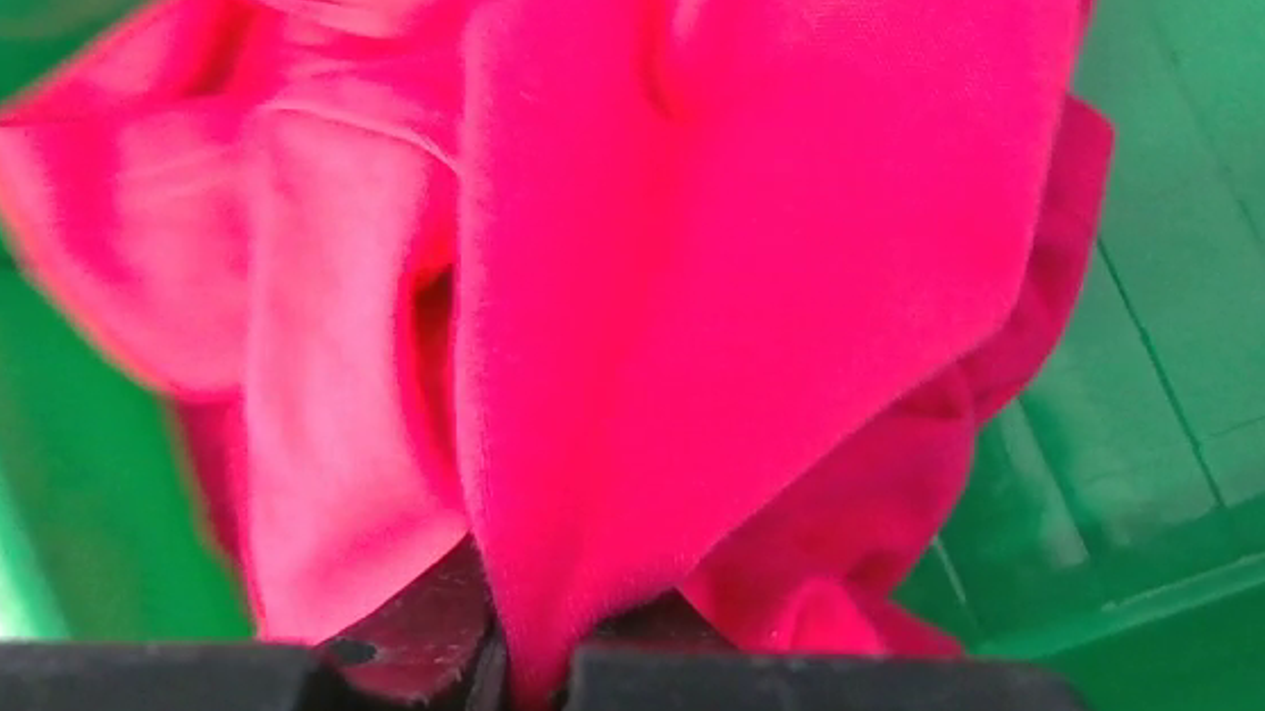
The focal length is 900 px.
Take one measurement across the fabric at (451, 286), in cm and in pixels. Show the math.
Actual span ≈ 22.5 cm
Endpoints: (44, 286), (1077, 286)
Apparent span = 1077 − 44 = 1033 px
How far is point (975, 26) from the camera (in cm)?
13.2
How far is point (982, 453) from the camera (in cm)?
20.0
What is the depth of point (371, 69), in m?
0.16
